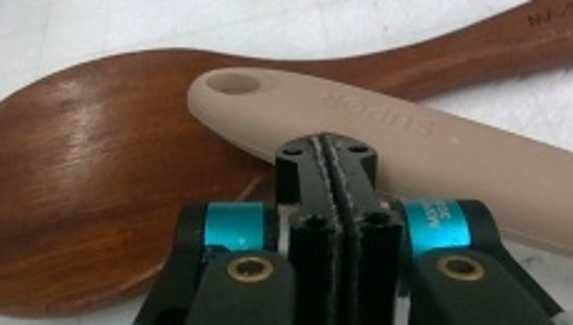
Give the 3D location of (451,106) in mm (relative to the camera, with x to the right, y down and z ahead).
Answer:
(42, -14, 142)

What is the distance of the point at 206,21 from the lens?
0.579ft

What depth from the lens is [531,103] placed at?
0.139 meters

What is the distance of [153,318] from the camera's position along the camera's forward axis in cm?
7.0

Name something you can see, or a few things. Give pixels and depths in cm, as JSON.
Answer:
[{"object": "beige handle", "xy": [486, 173], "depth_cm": 8.6}]

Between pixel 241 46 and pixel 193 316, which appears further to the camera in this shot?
pixel 241 46

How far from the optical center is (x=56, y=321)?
5.00 inches

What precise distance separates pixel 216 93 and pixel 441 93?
0.070 m

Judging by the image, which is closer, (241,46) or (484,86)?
(484,86)

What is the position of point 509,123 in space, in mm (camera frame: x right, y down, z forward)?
(55, -10, 137)

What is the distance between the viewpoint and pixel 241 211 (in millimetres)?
85

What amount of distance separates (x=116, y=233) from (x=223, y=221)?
46 millimetres

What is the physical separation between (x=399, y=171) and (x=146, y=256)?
0.055 meters

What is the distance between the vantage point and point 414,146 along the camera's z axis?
3.58 inches

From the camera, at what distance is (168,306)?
0.072 m

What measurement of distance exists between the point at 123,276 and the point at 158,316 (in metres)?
0.044

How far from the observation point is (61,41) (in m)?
0.183

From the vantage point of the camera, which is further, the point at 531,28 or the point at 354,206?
the point at 531,28
